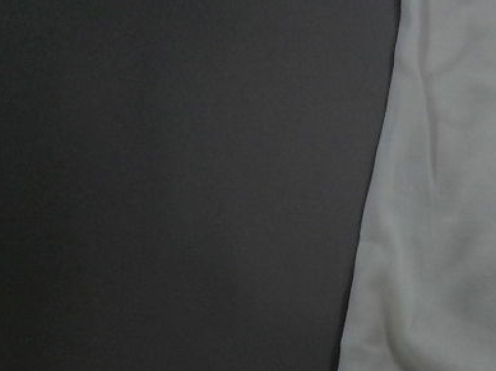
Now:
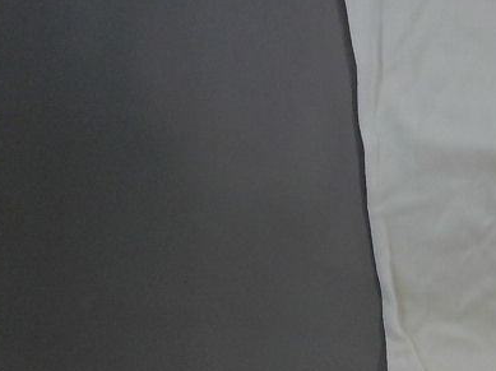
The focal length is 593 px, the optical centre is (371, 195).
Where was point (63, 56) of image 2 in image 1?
out of view
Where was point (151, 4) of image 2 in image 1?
[101, 47]
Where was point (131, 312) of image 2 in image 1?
out of view
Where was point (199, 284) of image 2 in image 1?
out of view
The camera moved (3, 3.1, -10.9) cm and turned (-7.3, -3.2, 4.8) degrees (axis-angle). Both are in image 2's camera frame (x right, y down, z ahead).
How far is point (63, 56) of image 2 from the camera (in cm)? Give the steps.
In image 1: out of view, so can't triangulate
Estimated depth ≈ 29.2 cm
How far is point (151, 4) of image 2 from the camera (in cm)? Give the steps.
In image 1: (101, 47)
Lens distortion: small
Corrected for the turn = (101, 47) rotated by (7.3, 3.2, -4.8) degrees = (116, -9)
Parallax in x = 116 − 151 = -35 px
Pixels from centre = 116 − 371 = -255 px
Depth = (focal length × move right − pixels from centre × move ahead) ÷ parallax = (593 × 3 − (-255) × (-10.9)) ÷ (-35) = (1779 − 2779.5) ÷ (-35) = -1000.5 ÷ (-35) = 28.6 cm
